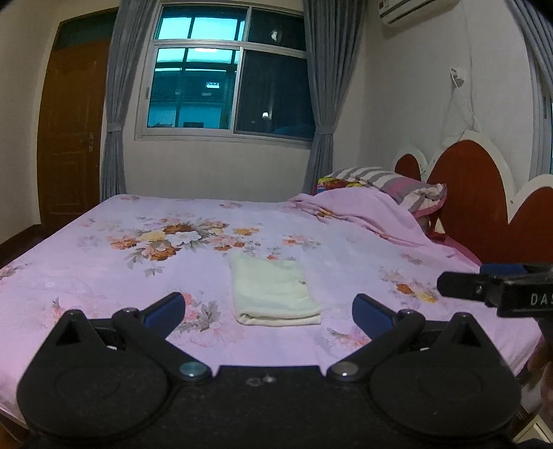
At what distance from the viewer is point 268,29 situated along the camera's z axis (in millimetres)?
1822

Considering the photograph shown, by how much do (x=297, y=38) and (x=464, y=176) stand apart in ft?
6.300

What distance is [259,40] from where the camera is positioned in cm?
185.0

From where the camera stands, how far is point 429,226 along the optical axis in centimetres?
120.6

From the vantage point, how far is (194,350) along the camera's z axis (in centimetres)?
38.5

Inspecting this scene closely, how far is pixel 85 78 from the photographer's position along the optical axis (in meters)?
1.528

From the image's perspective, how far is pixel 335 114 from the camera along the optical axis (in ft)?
6.731

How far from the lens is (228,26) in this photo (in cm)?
175.6

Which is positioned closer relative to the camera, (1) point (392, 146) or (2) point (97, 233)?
(2) point (97, 233)

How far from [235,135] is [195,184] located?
0.540 meters

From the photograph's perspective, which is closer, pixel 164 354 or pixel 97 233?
pixel 164 354

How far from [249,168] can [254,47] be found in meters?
1.146

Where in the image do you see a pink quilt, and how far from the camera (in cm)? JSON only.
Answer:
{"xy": [363, 211], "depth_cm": 113.4}

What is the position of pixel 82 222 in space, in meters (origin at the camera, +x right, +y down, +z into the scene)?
(-0.793, -0.045, 0.873)

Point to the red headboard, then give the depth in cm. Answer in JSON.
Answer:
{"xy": [470, 193], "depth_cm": 97.9}

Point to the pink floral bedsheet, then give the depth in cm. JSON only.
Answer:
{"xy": [104, 263], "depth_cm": 61.9}

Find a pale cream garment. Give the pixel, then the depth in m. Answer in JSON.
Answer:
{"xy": [273, 292], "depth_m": 0.578}

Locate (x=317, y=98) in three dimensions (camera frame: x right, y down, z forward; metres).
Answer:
(0.407, -1.168, 1.970)

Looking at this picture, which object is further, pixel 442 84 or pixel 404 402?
pixel 442 84

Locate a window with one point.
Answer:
[228, 73]

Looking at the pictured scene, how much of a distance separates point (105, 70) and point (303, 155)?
79.17 inches

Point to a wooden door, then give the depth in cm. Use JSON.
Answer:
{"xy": [69, 114], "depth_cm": 159.9}

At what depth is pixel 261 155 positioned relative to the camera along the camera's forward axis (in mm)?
2143
